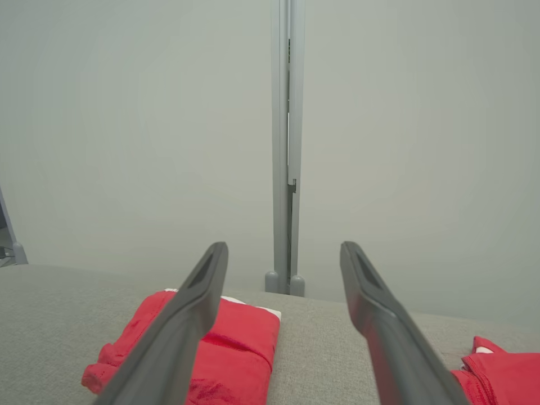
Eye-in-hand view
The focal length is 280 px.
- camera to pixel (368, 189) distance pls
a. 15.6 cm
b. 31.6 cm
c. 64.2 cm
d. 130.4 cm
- c
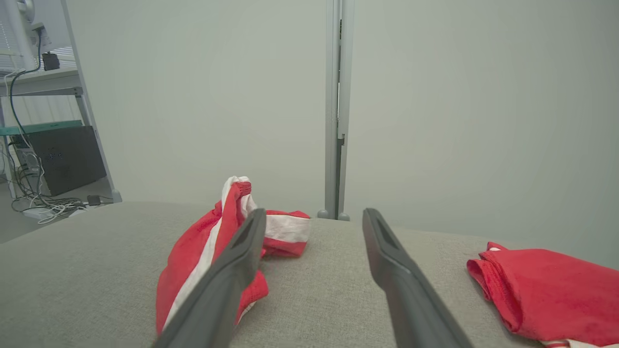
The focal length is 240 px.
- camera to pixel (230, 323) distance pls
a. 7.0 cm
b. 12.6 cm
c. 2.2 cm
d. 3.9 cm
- a
